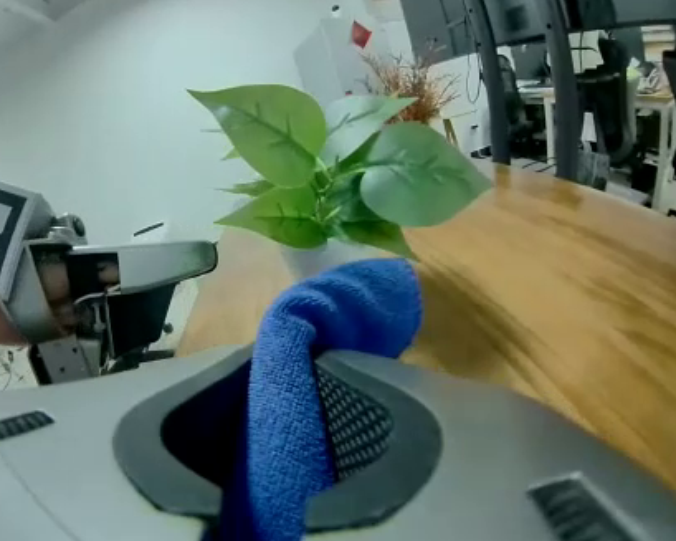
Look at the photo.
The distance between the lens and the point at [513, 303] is 0.20 m.
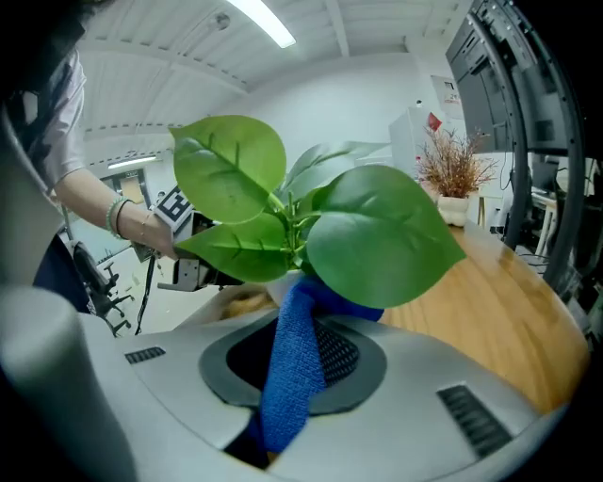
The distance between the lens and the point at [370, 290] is 0.09 m.
